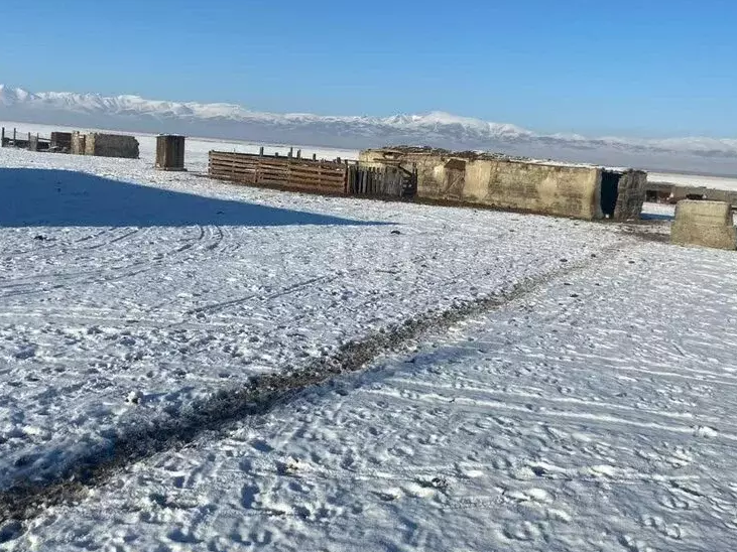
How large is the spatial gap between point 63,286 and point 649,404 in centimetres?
736

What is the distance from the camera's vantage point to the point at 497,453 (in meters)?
5.53

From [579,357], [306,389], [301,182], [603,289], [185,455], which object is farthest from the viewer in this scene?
[301,182]

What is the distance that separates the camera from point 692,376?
7859 mm

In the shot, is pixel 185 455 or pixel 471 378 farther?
pixel 471 378

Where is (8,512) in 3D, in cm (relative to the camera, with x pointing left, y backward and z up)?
(211, -426, -139)

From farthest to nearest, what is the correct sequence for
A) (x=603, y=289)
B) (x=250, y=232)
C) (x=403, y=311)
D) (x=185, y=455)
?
(x=250, y=232) → (x=603, y=289) → (x=403, y=311) → (x=185, y=455)

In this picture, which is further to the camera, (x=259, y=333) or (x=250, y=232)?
(x=250, y=232)

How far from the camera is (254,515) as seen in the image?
14.6 feet

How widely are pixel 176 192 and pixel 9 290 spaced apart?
638 inches

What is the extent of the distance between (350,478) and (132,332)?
3851 mm

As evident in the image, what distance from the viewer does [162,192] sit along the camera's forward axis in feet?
81.4

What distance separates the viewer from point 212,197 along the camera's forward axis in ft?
79.6

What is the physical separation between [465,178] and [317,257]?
17684mm

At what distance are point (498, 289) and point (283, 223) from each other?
8.47 meters

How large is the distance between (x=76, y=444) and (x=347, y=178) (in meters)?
26.3

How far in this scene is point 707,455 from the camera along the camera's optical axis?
5.81 m

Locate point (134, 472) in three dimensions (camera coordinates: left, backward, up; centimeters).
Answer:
(155, -484, -130)

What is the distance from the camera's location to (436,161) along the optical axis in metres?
32.0

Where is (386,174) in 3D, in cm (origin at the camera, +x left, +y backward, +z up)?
(-76, -3133, 432)

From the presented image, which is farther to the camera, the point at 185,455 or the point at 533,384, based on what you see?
the point at 533,384

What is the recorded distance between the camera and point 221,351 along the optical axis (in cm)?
752

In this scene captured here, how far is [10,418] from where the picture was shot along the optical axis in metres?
5.43
